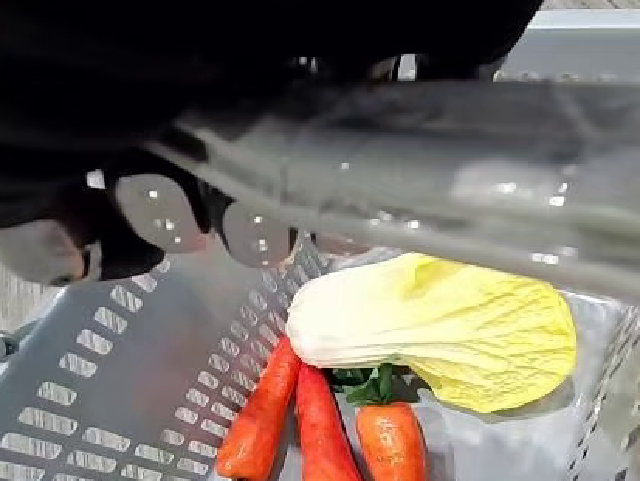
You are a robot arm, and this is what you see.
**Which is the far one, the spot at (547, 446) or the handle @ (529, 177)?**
The spot at (547, 446).

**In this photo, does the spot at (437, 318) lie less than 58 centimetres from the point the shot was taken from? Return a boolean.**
True

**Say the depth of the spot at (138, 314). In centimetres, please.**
About 25.7 centimetres.

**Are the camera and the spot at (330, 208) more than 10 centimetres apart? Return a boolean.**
False

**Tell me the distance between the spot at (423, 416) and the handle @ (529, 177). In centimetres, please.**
About 28.5 centimetres.

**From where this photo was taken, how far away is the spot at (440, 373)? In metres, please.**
About 0.299 metres.

